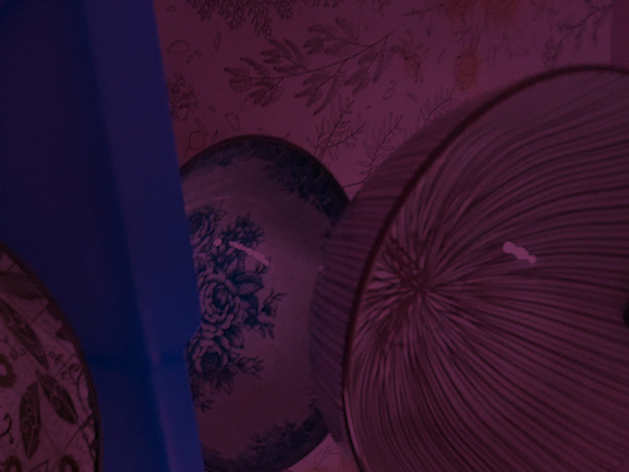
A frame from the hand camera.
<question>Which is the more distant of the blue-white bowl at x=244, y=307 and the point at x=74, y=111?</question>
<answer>The blue-white bowl at x=244, y=307.</answer>
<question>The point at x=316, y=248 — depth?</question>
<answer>Roughly 0.29m.</answer>
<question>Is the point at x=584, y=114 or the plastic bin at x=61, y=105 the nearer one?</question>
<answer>The plastic bin at x=61, y=105.</answer>
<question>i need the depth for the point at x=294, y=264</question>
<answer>Roughly 0.30m.</answer>
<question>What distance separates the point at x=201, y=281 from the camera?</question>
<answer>Roughly 0.28m.</answer>
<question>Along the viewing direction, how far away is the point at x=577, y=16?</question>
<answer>Roughly 0.51m.</answer>
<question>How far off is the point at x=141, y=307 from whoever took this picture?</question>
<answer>Roughly 0.16m.</answer>
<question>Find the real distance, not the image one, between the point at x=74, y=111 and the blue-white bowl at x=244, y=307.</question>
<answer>Roughly 0.15m.</answer>
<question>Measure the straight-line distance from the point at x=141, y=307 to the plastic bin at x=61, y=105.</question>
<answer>Roughly 0.05m.</answer>
